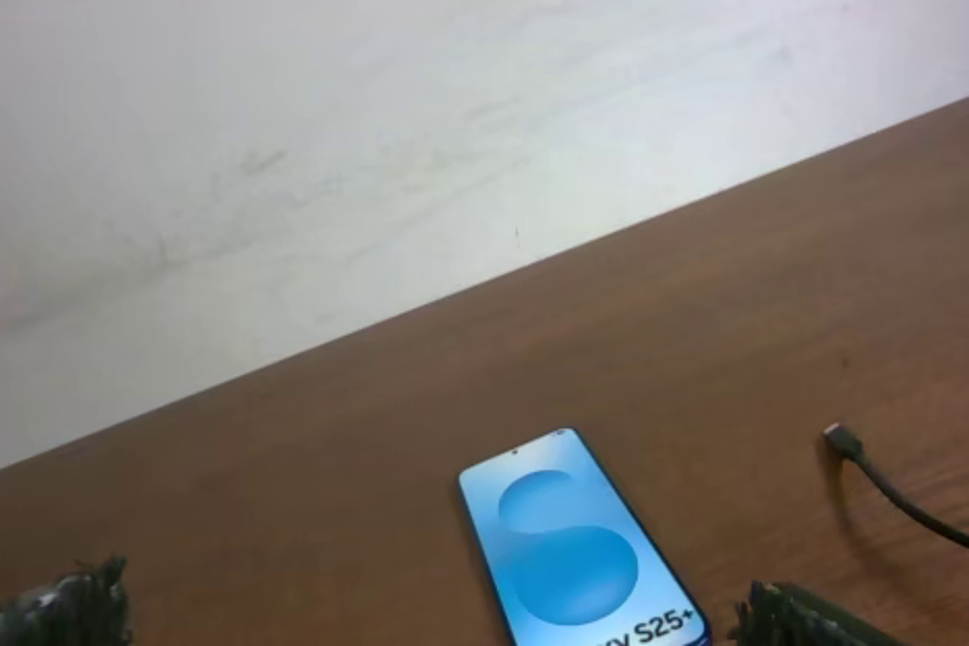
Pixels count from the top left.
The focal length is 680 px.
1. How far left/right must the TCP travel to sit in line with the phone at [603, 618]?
For the phone at [603, 618]: 0.065 meters to the right.
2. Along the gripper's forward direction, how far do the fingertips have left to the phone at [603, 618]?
Something like 0.135 meters.
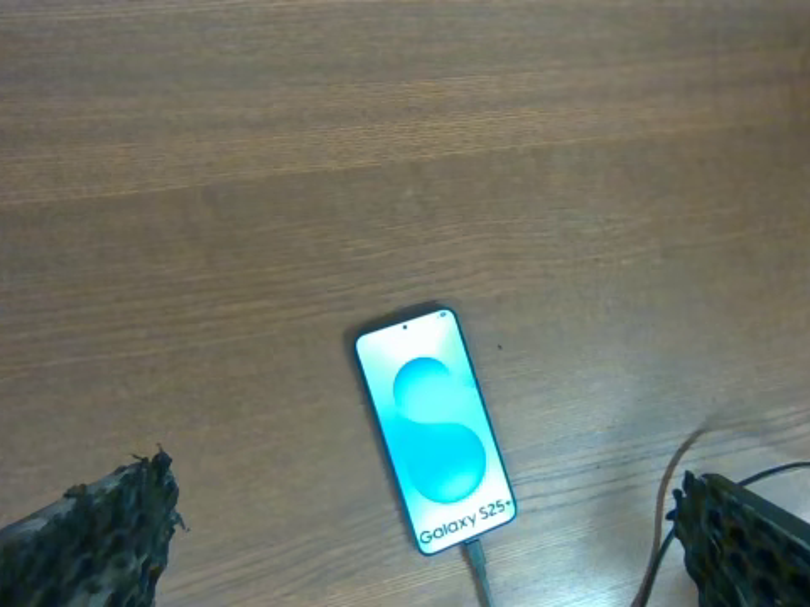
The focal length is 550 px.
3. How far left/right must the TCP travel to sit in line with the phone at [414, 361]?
For the phone at [414, 361]: 0.015 meters to the left.
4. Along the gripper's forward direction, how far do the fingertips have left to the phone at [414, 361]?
Something like 0.249 meters.
